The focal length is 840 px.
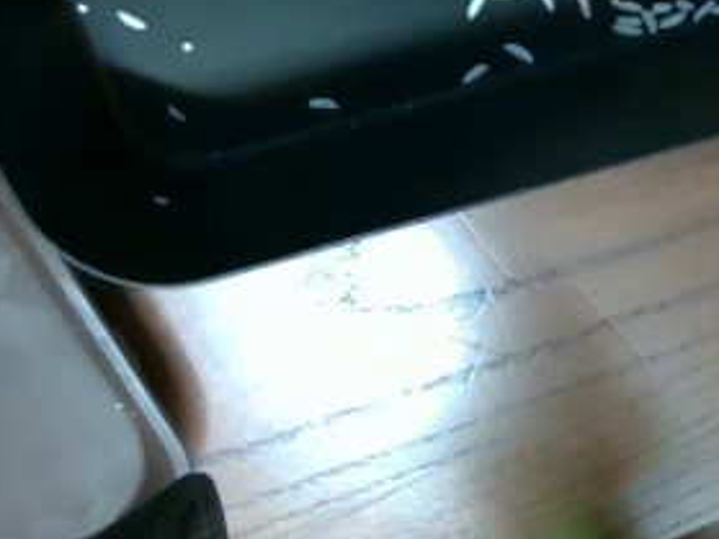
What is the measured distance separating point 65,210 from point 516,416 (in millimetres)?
136

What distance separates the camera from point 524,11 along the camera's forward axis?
18.2 centimetres

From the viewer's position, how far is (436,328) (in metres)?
0.225

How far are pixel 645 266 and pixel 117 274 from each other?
133 millimetres

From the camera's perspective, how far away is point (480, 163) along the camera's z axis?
6.68 inches

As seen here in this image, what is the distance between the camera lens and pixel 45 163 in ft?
0.552

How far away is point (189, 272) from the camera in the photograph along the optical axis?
166 millimetres

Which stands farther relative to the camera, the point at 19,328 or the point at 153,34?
the point at 19,328

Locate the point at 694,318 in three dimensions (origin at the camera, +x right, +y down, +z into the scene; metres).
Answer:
(0.095, 0.014, 0.227)

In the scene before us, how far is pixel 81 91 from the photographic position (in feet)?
0.604

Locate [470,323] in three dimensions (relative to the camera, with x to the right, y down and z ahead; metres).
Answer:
(0.031, 0.015, 0.225)

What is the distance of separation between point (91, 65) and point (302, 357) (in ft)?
0.292

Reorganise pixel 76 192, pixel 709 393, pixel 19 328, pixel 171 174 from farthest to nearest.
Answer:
pixel 709 393 → pixel 19 328 → pixel 171 174 → pixel 76 192

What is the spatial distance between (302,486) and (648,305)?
0.112 meters

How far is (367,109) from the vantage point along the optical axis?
19.3 centimetres

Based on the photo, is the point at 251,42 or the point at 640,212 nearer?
the point at 251,42

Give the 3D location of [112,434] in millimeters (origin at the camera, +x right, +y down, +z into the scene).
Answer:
(-64, 43, 236)

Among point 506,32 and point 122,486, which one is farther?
point 122,486

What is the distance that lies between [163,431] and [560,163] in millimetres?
120

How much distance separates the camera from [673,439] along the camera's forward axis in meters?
0.249

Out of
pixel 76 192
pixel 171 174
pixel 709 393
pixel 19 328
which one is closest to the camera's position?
pixel 76 192

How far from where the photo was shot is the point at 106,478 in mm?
243

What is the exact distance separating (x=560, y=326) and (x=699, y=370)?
1.87 inches
